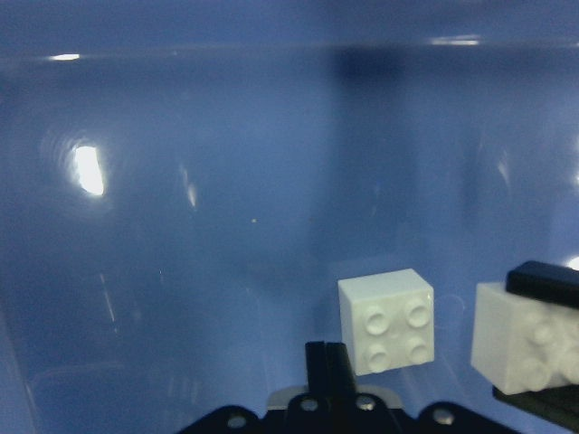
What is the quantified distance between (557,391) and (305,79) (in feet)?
0.441

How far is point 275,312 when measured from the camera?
0.599 ft

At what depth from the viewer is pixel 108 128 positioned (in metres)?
0.149

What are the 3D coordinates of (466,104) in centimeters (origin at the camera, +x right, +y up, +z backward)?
(6.7, 4.4, -16.7)

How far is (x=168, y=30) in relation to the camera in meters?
0.142

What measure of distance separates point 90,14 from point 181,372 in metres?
0.143

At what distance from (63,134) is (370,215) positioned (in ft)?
0.389

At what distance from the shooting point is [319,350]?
0.148 m

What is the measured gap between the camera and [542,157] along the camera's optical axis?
18.1cm

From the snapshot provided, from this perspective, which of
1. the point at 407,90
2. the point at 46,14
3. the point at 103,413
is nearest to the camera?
the point at 46,14

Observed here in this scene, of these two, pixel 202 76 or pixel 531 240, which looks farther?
pixel 531 240

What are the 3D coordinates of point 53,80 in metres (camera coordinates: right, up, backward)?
(-0.082, 0.046, -0.142)

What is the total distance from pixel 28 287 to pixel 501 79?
201mm

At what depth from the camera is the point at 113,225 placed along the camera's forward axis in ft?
0.525

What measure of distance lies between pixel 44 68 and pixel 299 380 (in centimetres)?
16.2

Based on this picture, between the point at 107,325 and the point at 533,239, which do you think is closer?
the point at 107,325

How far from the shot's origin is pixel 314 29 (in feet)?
0.486

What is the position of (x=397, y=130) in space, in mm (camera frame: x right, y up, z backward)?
(39, 33, -165)

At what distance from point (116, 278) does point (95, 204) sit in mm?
30

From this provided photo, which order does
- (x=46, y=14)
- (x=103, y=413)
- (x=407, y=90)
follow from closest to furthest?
1. (x=46, y=14)
2. (x=407, y=90)
3. (x=103, y=413)

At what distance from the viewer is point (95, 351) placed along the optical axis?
17.4cm

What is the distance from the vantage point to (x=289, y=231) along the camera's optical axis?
0.171m
